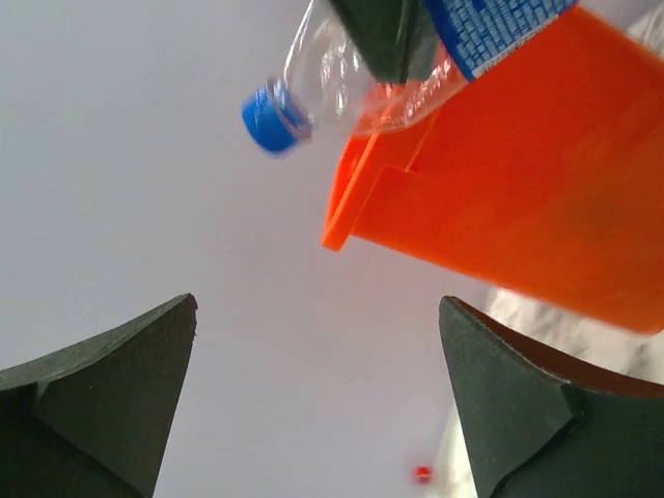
The orange bin at pixel (x=526, y=187) is the target; the vertical direction the blue label at pixel (x=480, y=31) needs to travel in the image is down.
With the camera unmoved, the horizontal direction the blue label at pixel (x=480, y=31) must move in to be centred is left.
In distance from the camera, the blue label at pixel (x=480, y=31) compared with the orange bin at pixel (x=526, y=187) is closer.
Horizontal direction the orange bin at pixel (x=526, y=187) must be moved in the image to align with the gripper: left.
